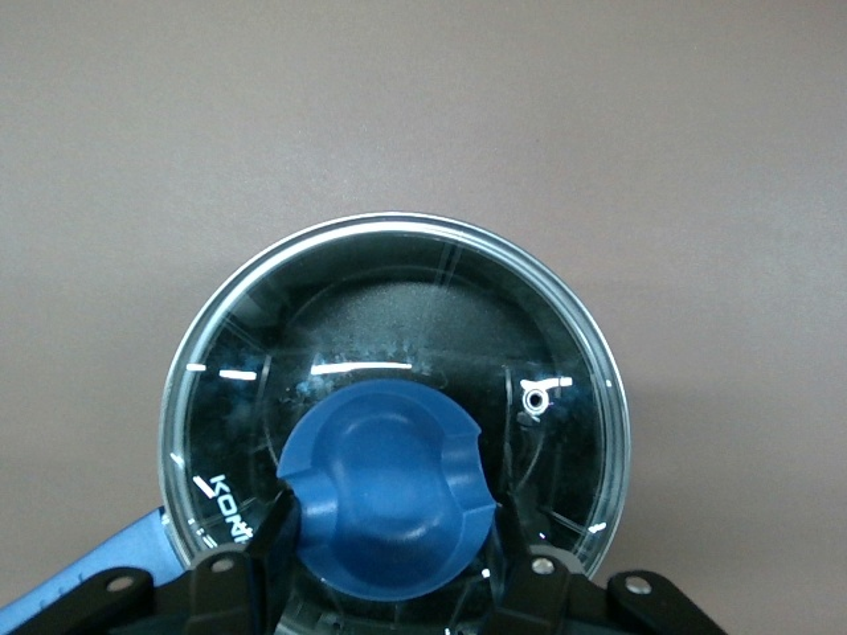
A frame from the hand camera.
distance camera the blue knob
A) 7.2cm
B) 14.3cm
C) 3.6cm
B)
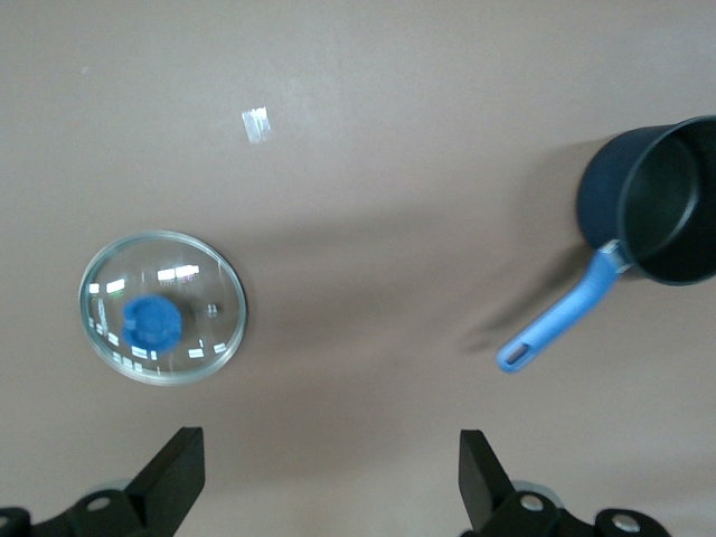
distance camera the lid
A) 42.3cm
B) 73.6cm
A)
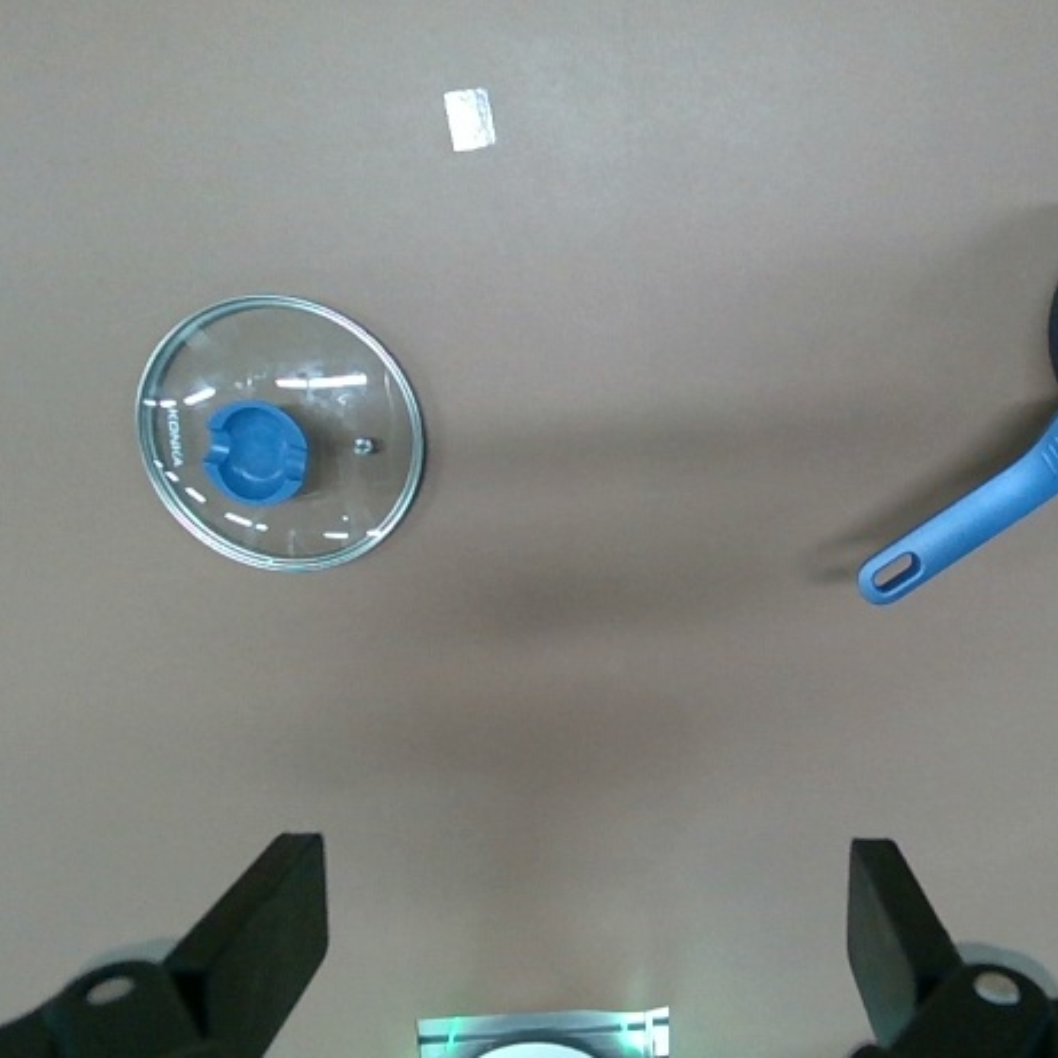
distance camera the lid
A) 49.6cm
B) 100.0cm
C) 12.2cm
D) 24.6cm
A)
